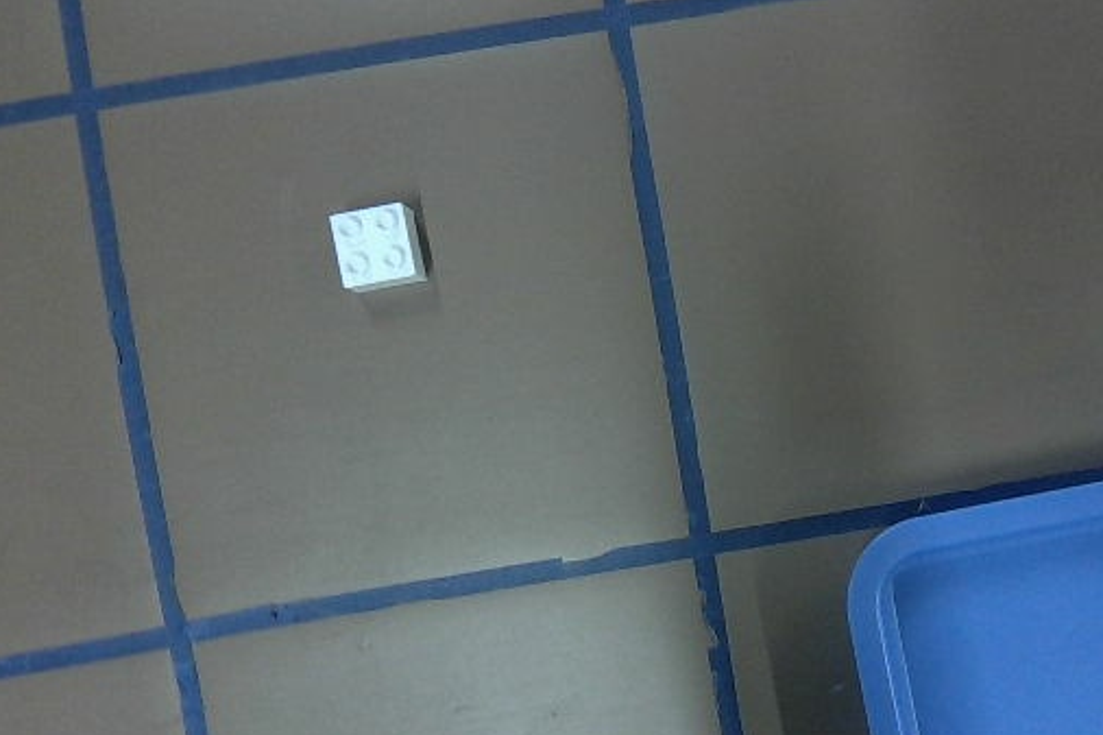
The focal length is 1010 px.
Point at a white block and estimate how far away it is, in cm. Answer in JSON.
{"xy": [376, 238], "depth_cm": 43.4}
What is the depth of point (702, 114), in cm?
45.3
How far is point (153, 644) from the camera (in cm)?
45.6
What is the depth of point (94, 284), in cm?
45.0
